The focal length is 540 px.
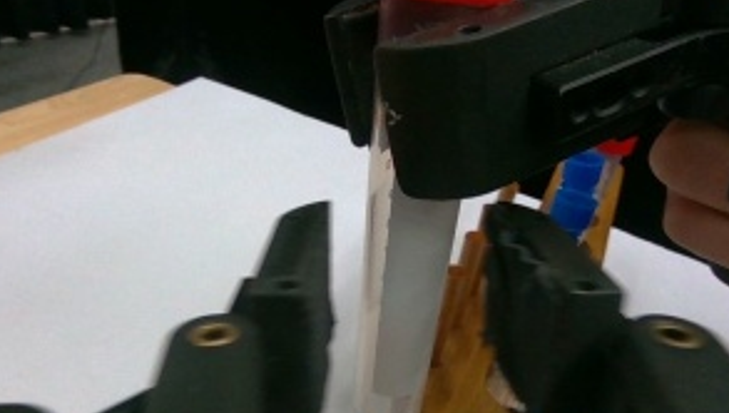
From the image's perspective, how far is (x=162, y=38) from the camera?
136.4cm

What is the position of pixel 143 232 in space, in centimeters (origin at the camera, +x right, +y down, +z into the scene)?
(-14.1, 1.7, 34.2)

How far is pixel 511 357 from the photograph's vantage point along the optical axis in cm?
8.6

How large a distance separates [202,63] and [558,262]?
1.403 metres

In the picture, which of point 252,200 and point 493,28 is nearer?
point 493,28

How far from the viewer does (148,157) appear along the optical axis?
0.417m

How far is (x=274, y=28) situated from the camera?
113.2 cm

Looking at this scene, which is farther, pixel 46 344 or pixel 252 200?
pixel 252 200

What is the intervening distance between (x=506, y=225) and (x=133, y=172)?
36.4cm

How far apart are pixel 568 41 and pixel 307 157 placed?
385 mm

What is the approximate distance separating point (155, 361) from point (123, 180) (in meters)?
0.172

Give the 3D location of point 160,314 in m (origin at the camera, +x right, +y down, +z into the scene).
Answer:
(-0.110, 0.059, 0.289)

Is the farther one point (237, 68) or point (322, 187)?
point (237, 68)

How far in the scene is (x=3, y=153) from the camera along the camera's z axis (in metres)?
0.430

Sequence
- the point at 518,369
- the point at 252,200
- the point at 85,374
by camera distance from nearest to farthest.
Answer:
the point at 518,369 < the point at 85,374 < the point at 252,200

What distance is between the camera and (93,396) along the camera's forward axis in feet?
0.793

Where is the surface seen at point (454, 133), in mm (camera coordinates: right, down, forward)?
(12, -10, 74)

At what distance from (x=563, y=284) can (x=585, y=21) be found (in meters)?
0.036

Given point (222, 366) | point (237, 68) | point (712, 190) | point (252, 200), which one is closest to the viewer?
point (222, 366)

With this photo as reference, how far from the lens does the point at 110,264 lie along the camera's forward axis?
12.38 inches

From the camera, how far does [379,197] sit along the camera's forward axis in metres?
0.091

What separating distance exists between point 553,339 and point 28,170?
1.342 ft

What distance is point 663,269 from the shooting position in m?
0.389
